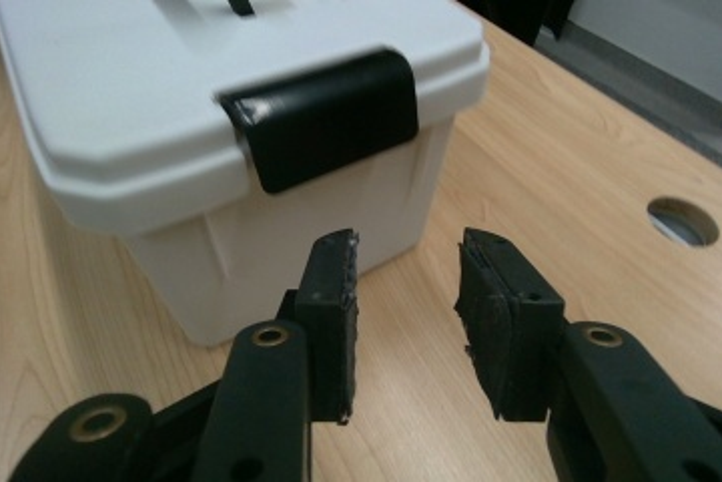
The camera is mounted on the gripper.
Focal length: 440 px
Query: If you number the objects in this photo along a horizontal line so that the black latch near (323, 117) gets a larger number than the lid, do you start counting from the left or right?
Result: left
Query: Is pulling the black latch to the right in the photo a way to move it away from the lid?
Result: yes
